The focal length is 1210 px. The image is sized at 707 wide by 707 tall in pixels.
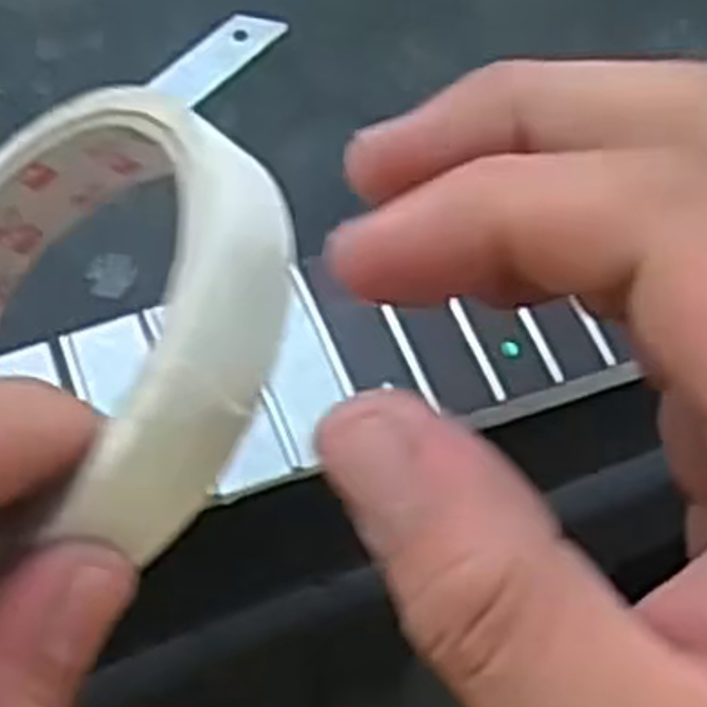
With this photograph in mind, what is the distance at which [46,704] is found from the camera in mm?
172

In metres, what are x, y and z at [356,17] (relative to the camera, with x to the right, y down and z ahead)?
(0.001, -0.120, 0.422)

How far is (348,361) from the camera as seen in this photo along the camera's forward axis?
32.2 centimetres

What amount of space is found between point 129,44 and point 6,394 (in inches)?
10.41

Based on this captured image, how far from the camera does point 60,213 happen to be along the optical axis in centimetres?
24.2

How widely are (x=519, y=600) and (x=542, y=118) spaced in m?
0.069

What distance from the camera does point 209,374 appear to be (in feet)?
0.590

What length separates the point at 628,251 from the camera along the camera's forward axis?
15.1 cm

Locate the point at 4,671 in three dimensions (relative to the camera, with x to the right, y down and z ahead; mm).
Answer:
(-47, 43, 168)

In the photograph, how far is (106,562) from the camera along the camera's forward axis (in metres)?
0.179

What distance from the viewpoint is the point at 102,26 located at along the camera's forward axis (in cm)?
40.9

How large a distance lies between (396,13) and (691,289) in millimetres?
302

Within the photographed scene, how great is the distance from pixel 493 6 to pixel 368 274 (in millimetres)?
287

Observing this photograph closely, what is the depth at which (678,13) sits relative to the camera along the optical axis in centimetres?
42.6

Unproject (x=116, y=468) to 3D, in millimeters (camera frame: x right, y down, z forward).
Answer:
(-34, 16, 175)

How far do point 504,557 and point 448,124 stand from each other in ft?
0.215

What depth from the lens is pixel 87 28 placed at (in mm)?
409

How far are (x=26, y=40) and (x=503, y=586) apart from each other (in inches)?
12.39
